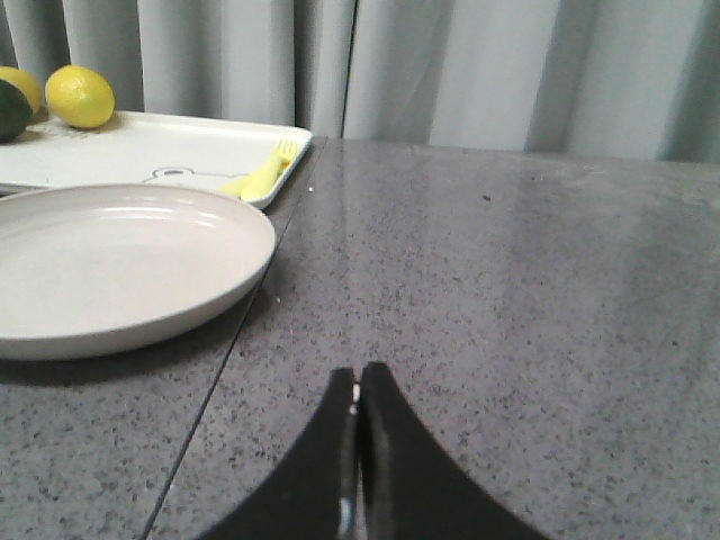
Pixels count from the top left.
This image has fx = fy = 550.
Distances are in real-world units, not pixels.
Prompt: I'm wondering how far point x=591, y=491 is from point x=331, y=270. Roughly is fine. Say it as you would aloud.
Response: Twenty centimetres.

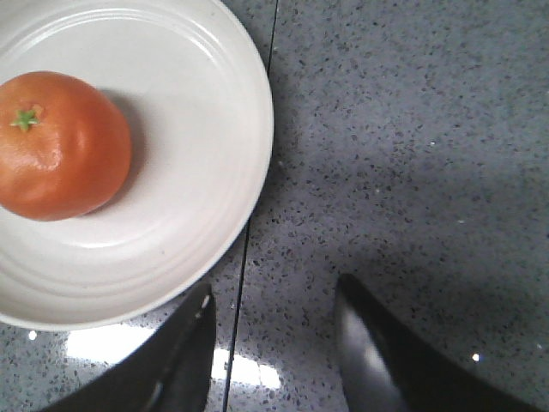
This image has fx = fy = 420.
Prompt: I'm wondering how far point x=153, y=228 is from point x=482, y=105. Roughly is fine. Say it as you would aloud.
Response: Twenty centimetres.

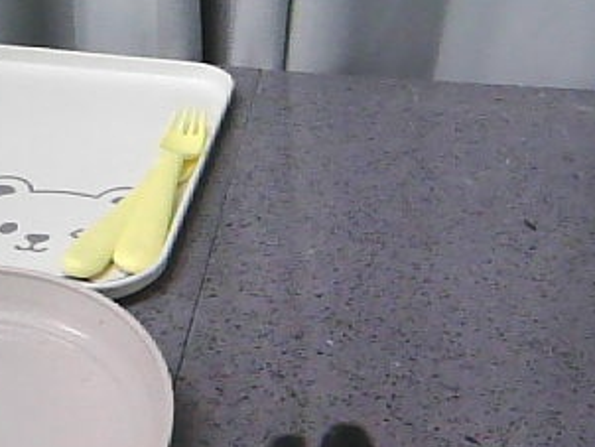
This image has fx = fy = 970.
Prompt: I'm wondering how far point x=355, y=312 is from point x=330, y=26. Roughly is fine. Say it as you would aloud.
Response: Thirty centimetres.

